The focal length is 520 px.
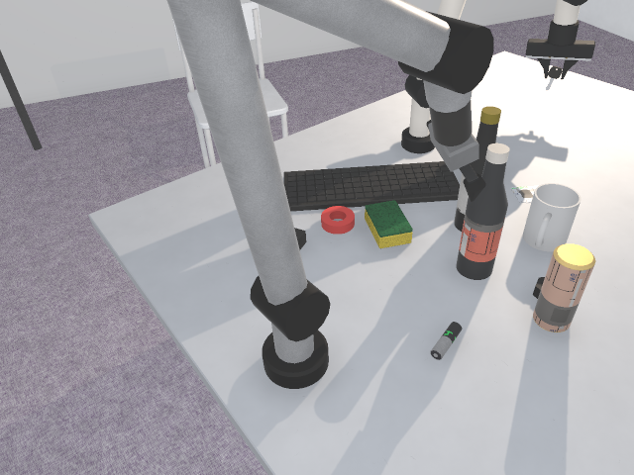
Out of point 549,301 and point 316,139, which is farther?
point 316,139

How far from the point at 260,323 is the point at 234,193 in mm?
340

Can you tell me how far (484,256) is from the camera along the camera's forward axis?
0.827m

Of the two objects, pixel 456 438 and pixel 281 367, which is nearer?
pixel 456 438

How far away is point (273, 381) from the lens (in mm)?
714

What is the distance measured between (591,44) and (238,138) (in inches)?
38.35

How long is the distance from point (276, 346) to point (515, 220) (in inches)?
21.36

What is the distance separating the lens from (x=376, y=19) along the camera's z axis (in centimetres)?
46.9

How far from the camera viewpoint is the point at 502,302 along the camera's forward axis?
0.819 m

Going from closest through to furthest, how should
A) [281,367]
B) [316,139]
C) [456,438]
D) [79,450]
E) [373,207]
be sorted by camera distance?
[456,438] < [281,367] < [373,207] < [316,139] < [79,450]

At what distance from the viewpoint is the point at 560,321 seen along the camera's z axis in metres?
0.747

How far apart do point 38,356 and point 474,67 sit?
1980 mm

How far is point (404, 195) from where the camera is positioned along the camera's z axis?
1030mm

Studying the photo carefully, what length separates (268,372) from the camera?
0.711 meters

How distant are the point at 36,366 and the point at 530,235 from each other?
1822mm

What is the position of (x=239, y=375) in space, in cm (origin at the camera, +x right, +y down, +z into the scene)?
(-11.0, 19.5, 73.3)

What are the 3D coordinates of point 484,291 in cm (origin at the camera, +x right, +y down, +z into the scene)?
(27.2, 8.7, 83.9)

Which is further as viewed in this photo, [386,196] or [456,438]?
[386,196]

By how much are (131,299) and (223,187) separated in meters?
1.286

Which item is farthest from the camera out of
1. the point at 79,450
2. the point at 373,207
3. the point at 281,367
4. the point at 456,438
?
the point at 79,450

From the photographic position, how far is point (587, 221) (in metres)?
0.967

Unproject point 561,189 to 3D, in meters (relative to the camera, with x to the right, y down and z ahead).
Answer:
(0.424, -0.083, 0.901)

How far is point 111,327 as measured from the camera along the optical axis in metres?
2.074
